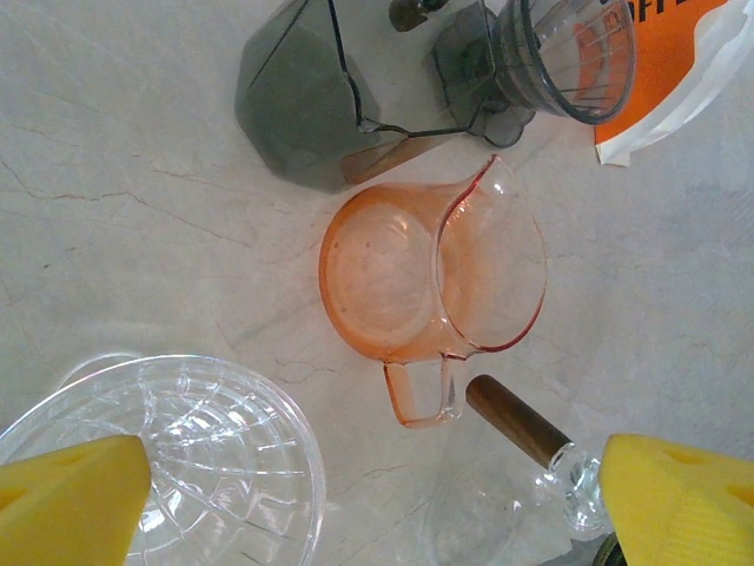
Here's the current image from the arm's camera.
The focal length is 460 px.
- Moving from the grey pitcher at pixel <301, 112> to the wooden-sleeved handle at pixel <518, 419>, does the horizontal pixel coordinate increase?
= yes
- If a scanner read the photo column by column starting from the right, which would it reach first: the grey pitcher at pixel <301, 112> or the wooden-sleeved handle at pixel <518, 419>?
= the wooden-sleeved handle
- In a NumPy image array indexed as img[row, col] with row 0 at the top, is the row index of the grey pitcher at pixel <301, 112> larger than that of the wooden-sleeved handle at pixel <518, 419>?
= no
